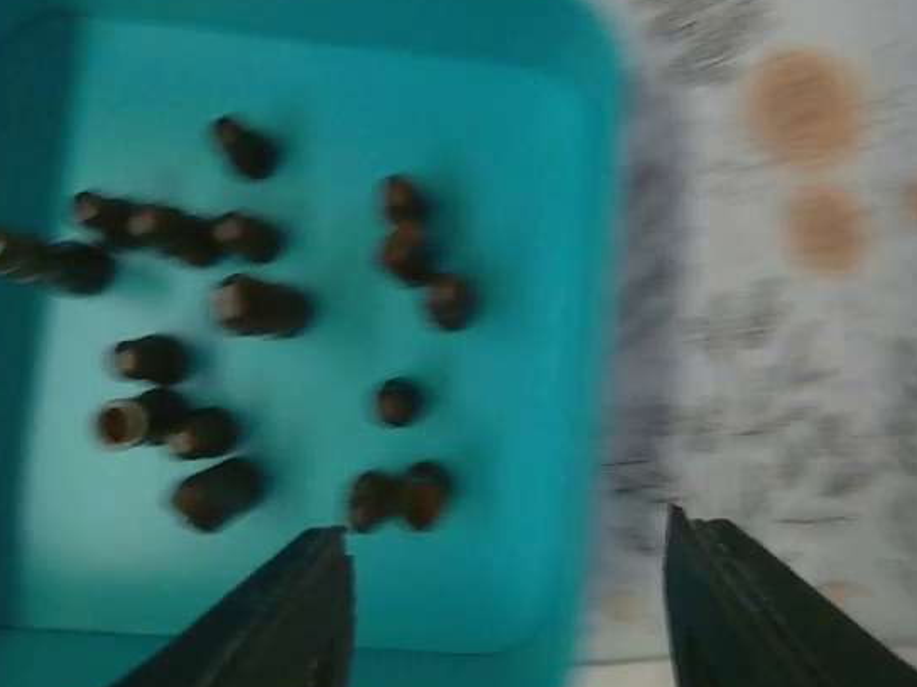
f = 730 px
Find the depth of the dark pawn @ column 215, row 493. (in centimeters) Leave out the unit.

18.8

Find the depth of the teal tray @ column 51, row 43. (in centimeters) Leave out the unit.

22.0

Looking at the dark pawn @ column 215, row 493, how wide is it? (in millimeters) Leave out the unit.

15

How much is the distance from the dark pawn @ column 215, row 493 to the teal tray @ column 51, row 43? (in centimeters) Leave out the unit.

14.8

